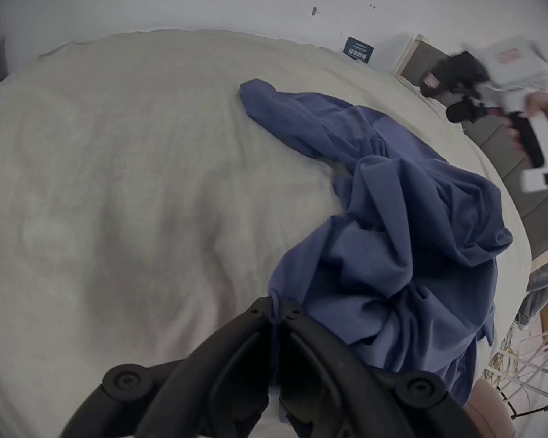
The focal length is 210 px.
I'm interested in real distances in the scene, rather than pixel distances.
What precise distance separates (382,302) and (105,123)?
0.32 metres

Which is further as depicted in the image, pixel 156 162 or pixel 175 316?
pixel 156 162

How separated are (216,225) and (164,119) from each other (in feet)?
0.48

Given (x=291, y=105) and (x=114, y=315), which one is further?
(x=291, y=105)

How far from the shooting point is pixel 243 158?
193 mm

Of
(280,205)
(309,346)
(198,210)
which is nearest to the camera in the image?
(309,346)

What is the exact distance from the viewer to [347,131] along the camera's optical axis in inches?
9.34

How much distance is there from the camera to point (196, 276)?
0.13m

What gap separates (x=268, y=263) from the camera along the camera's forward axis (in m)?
0.15

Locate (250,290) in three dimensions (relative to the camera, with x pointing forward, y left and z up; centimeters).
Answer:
(13.4, 1.6, -4.8)

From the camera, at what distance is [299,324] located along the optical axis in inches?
3.17

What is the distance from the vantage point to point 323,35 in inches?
27.82

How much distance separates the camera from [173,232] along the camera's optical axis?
0.14m

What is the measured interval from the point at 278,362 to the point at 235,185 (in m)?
0.14

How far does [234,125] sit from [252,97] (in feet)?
0.20

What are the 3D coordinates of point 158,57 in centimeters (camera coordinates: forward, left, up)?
(28.8, 23.2, 31.8)

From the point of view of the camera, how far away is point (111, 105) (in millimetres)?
186

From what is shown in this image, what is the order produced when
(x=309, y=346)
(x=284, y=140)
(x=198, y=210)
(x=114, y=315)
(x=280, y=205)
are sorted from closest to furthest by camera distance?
(x=309, y=346) < (x=114, y=315) < (x=198, y=210) < (x=280, y=205) < (x=284, y=140)

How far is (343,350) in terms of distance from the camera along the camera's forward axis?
0.205ft

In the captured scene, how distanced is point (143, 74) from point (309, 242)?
1.171 ft

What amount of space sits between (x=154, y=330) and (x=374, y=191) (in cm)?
17.8

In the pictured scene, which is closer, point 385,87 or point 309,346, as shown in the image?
point 309,346

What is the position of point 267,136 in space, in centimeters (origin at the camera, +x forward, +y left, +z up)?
(22.0, 0.8, 9.2)
